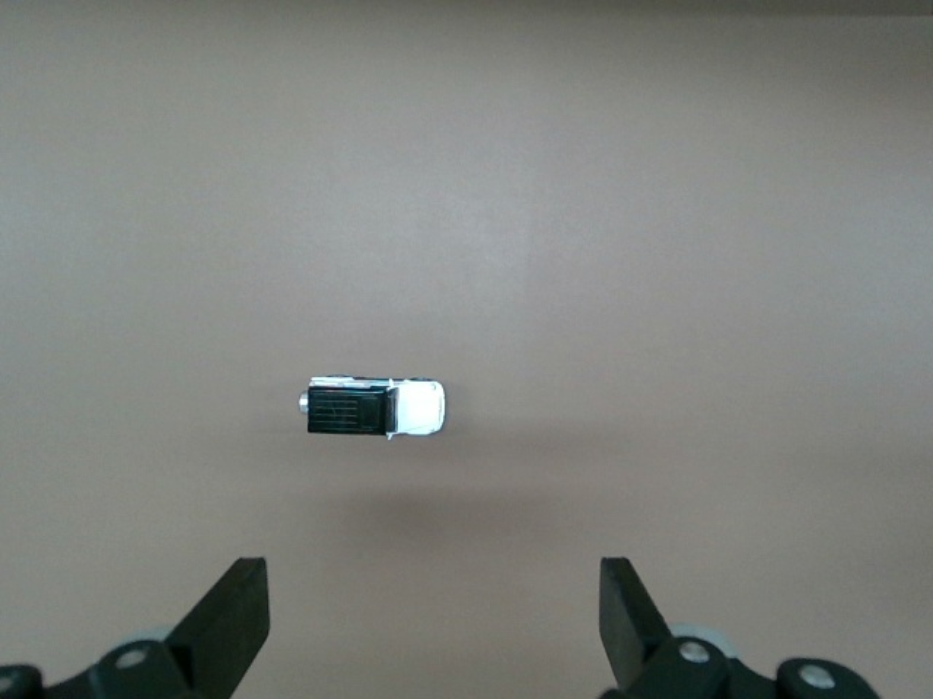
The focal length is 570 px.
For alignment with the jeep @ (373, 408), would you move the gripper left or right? left
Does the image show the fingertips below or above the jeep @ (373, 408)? below
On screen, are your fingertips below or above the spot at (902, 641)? above
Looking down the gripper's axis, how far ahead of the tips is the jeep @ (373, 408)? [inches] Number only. 13.4
